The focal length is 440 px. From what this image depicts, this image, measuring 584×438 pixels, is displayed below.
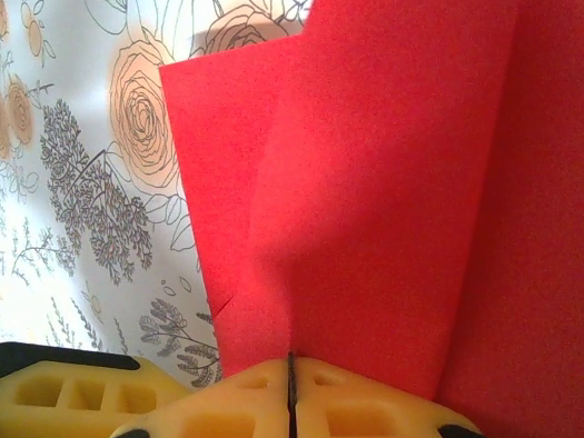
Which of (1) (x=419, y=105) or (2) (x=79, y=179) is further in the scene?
(2) (x=79, y=179)

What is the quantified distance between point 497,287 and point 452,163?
0.74 inches

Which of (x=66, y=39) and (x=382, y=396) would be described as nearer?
(x=382, y=396)

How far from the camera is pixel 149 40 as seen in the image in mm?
106

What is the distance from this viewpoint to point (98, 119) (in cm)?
13.5

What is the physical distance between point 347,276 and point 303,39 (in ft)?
0.131

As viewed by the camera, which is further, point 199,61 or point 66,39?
point 66,39

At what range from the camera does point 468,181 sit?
0.060 meters

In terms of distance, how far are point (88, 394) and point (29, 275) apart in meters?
0.148

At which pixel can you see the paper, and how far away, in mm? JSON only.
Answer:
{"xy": [395, 169], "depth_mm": 65}

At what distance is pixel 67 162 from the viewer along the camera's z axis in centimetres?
16.0

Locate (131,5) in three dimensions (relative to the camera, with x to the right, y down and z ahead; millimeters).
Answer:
(-41, -54, 108)

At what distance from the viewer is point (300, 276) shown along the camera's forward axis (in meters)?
0.082

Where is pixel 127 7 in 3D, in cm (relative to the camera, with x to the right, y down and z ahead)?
(-4.2, -5.5, 11.0)

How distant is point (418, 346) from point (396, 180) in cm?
2.8

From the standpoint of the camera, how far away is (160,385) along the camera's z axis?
120 millimetres

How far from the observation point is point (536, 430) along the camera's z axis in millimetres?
63

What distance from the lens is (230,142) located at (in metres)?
0.089
